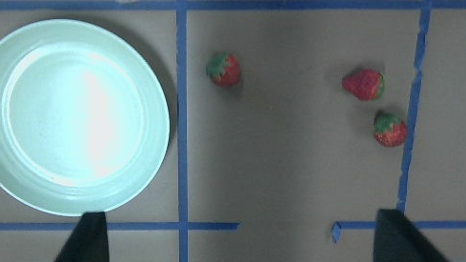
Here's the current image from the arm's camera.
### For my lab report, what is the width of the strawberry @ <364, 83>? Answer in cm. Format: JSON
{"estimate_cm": 3.8}

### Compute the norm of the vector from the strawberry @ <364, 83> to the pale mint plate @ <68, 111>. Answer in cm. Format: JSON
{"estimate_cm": 29.3}

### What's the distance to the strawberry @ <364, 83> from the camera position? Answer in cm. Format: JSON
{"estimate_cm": 42.5}

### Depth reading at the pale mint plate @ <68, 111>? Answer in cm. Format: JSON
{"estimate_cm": 45.1}

